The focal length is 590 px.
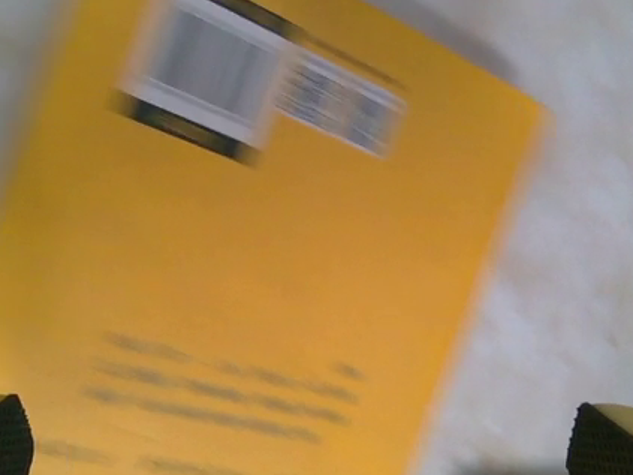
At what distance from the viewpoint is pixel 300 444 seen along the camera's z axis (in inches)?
6.81

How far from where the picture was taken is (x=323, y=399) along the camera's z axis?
0.570ft

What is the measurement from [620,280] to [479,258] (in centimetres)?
9.4

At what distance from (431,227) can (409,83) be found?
0.043 metres

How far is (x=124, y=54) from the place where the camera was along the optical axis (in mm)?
134

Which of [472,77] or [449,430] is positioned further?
[449,430]

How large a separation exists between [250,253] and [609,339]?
0.173 meters

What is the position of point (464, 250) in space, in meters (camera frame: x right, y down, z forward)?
(0.046, 0.004, 0.186)

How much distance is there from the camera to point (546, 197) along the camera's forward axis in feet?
0.726

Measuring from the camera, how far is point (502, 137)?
185 millimetres

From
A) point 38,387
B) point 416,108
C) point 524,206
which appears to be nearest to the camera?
point 38,387

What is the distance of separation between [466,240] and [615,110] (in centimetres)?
9.6

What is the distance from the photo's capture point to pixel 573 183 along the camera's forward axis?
0.742ft

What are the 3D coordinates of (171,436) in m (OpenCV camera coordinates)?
(-0.038, 0.052, 0.155)

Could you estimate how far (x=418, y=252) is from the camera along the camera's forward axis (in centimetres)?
17.9

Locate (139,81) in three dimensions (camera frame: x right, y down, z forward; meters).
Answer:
(-0.042, -0.037, 0.136)

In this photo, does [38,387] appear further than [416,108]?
No

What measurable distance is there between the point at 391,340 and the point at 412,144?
0.059m

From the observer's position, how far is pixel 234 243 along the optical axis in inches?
6.03

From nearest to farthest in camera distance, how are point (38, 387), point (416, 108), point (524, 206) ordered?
1. point (38, 387)
2. point (416, 108)
3. point (524, 206)

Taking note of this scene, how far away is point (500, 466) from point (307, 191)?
0.483ft

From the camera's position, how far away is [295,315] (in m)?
0.165
